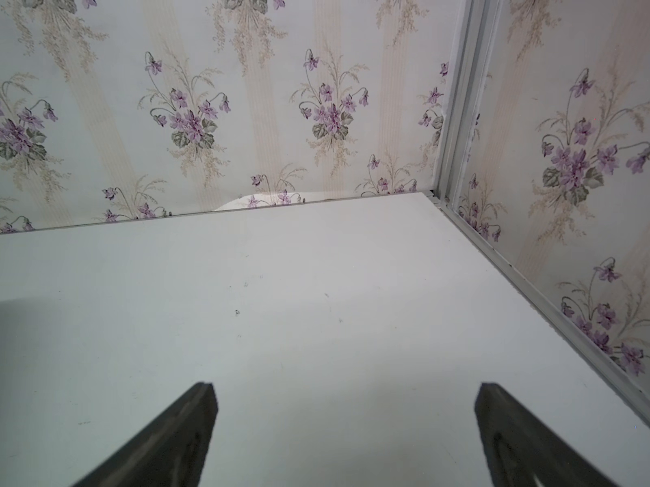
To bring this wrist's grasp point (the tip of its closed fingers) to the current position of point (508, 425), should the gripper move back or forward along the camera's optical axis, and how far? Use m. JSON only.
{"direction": "back", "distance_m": 0.019}

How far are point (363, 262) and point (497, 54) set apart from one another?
1.094 ft

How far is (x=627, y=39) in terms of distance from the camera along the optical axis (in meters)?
0.229

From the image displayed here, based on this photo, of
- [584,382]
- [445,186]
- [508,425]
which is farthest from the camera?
[445,186]

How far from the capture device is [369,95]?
1.554 feet

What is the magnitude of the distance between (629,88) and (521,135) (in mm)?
116

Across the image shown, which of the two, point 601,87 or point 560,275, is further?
point 560,275

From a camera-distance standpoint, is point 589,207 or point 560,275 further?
point 560,275

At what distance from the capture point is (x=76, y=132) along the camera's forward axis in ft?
1.431

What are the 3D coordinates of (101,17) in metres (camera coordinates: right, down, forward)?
(-0.289, -0.275, 0.369)

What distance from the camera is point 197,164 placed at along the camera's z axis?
48.6 centimetres

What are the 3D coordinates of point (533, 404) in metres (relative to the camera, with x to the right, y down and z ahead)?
(0.157, 0.113, 0.198)

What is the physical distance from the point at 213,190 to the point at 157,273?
208mm

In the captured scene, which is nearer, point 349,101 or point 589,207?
point 589,207

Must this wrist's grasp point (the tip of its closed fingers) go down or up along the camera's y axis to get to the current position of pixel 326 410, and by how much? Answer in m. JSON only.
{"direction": "down", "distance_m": 0.066}

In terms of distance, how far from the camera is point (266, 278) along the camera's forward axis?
0.325m

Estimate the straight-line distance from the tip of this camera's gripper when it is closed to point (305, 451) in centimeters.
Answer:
12.2

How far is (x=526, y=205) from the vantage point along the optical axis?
1.139 feet

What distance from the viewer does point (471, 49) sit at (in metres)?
0.407

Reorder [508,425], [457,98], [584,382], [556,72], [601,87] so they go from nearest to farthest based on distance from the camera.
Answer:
[508,425] < [584,382] < [601,87] < [556,72] < [457,98]

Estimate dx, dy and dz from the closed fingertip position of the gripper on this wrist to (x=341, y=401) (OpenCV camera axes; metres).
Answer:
(0.008, 0.063, 0.114)

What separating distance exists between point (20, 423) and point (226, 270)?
0.189m

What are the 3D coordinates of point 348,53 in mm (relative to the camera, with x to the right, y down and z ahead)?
(39, -284, 435)

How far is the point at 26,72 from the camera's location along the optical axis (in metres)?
0.394

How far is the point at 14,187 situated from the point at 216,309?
43.5cm

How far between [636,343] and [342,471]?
0.963 ft

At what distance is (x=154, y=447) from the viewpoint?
72 millimetres
